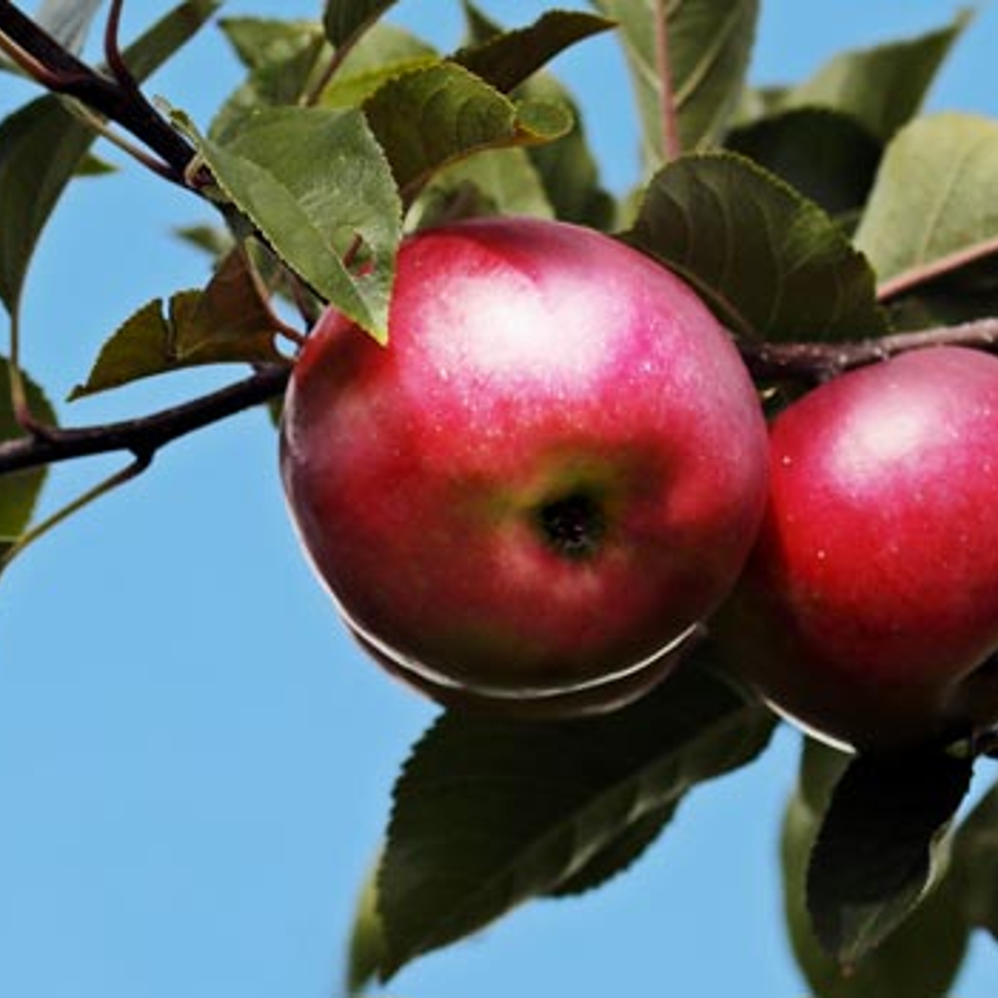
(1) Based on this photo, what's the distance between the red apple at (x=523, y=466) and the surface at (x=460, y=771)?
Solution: About 11.2 centimetres
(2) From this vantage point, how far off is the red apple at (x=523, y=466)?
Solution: About 60.5 centimetres
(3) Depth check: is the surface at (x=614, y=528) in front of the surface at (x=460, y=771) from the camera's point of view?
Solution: Yes
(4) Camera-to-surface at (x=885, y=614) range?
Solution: About 62.6 centimetres
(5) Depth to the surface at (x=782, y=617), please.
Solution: About 63.4 centimetres
